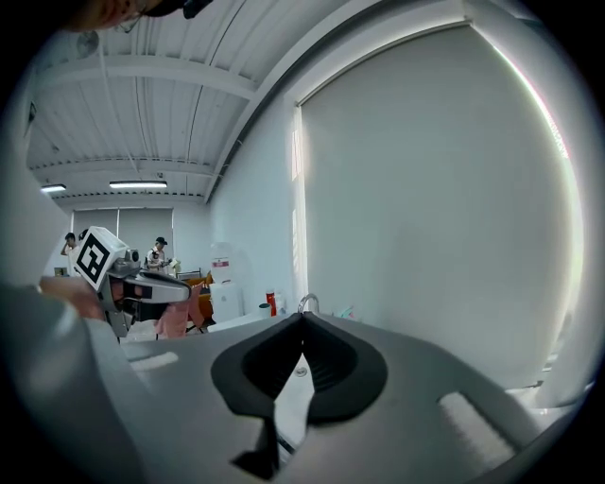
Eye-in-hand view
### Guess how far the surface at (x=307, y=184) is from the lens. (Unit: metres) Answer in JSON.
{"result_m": 1.000}

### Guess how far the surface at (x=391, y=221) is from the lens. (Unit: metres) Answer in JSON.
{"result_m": 0.606}

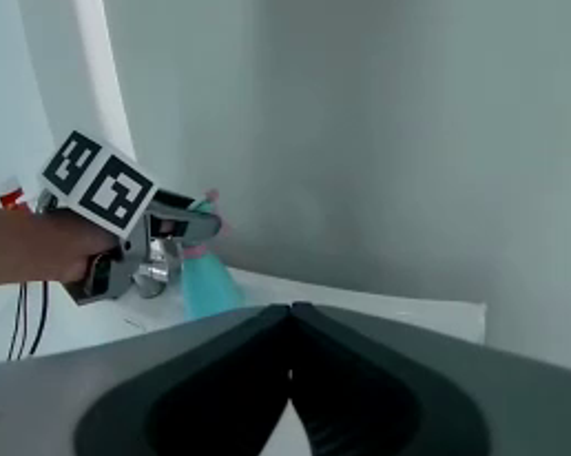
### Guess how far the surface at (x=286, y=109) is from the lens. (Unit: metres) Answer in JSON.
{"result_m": 0.514}

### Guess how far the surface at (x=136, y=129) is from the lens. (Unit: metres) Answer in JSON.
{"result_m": 0.706}

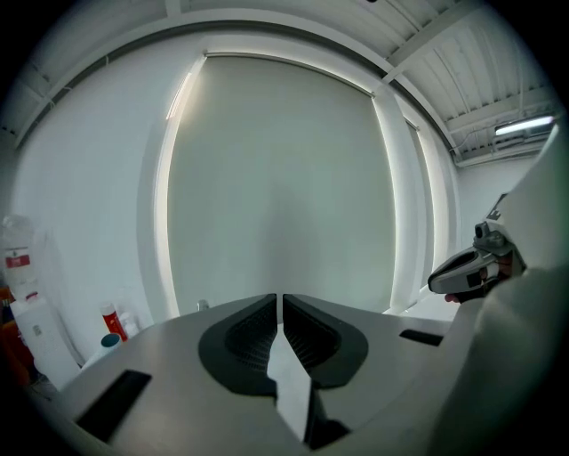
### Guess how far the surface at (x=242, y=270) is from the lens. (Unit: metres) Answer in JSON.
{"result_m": 0.580}

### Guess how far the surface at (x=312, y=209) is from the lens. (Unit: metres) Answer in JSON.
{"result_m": 0.676}

